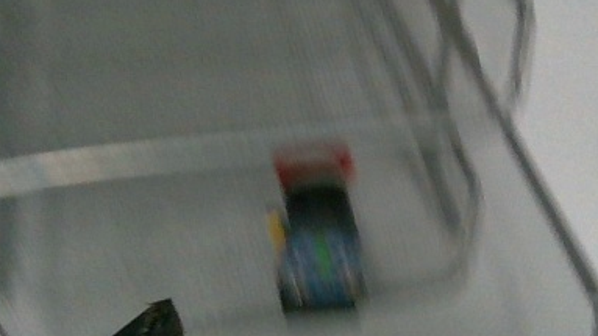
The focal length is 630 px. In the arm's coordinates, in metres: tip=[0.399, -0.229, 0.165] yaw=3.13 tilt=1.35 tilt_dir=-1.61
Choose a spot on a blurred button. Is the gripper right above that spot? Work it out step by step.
Blurred button: pixel (317, 238)
Spot straight below the gripper: below the picture
Offset right in the picture ~ -0.009 m
Offset up in the picture ~ 0.123 m
Picture right, in the arm's axes = (cos(yaw), sin(yaw)) = (cos(3.13), sin(3.13)) = (-1.000, 0.012)
Picture up, in the arm's axes = (-sin(yaw), cos(yaw)) = (-0.012, -1.000)
Move = offset right * picture right + offset up * picture up = -0.009 * (-1.000, 0.012) + 0.123 * (-0.012, -1.000) = (0.008, -0.123) m
Target = tip + move = (0.399, -0.229) + (0.008, -0.123) = (0.407, -0.352) m
Length of the move = sqrt(0.008**2 + (-0.123)**2) = 0.123 m
Lined up (within 0.02 m)? 0.123 >= 0.02, so no
